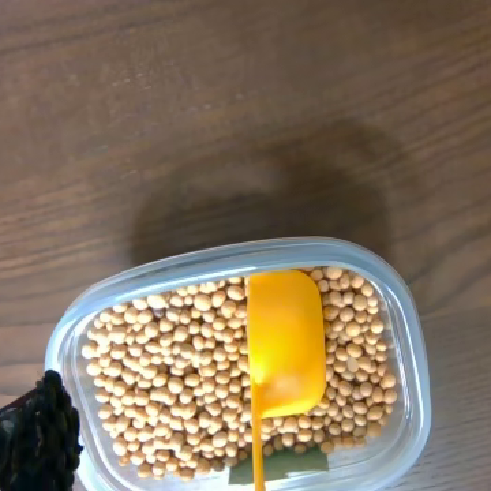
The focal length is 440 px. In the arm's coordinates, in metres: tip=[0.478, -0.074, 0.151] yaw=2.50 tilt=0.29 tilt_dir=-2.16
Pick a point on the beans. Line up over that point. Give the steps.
Beans: pixel (167, 375)
Where the gripper would land: (283, 293)
Gap right in the picture ≈ -0.054 m
Gap up in the picture ≈ -0.041 m
Picture right, in the arm's axes = (cos(yaw), sin(yaw)) = (cos(2.50), sin(2.50)) = (-0.801, 0.598)
Picture up, in the arm's axes = (-sin(yaw), cos(yaw)) = (-0.598, -0.801)
Move = gap right * picture right + gap up * picture up = -0.054 * (-0.801, 0.598) + (-0.041) * (-0.598, -0.801) = (0.068, 0.001) m
Goal = tip + move = (0.478, -0.074) + (0.068, 0.001) = (0.546, -0.073) m
Length of the move = sqrt(0.068^2 + 0.001^2) = 0.068 m
Lined up before the move (within 0.02 m)? 0.068 >= 0.02, so no
